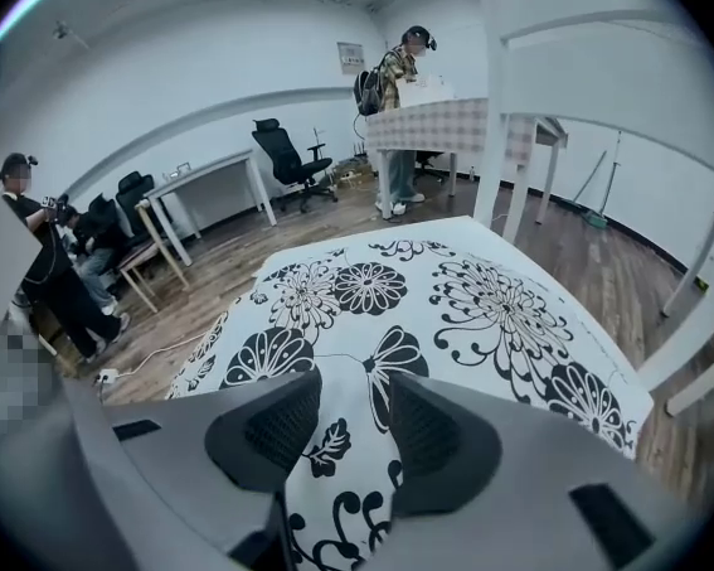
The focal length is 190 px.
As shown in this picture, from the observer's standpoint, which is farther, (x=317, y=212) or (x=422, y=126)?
(x=317, y=212)

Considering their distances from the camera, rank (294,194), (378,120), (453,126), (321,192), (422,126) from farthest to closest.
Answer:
(294,194), (321,192), (378,120), (422,126), (453,126)

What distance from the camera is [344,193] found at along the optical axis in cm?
229.7

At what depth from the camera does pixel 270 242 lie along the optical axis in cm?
145.0

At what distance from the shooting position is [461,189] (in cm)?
191.1

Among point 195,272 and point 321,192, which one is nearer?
point 195,272

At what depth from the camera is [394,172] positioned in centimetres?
147.0

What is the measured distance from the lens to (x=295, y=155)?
1827 millimetres

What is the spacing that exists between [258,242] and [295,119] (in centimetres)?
192.0

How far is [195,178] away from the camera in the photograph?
3.668 feet

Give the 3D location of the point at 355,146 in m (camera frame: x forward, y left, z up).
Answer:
(2.642, 0.013, 2.255)

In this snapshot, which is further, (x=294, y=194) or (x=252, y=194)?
(x=294, y=194)

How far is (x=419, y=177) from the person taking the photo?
249.7cm

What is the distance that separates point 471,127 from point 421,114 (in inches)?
11.35

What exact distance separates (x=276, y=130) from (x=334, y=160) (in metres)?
1.046

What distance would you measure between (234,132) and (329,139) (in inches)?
52.35

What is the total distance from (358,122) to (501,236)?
110.15 inches

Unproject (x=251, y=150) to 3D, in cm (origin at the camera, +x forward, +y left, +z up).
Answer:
(124.8, 89.1, 113.1)

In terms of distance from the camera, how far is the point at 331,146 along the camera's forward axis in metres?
2.441

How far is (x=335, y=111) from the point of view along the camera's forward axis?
2.154m

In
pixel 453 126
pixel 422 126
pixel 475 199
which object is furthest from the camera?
pixel 475 199

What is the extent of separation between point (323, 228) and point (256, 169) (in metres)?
0.817

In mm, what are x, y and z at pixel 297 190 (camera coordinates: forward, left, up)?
(2575, 890, 1419)
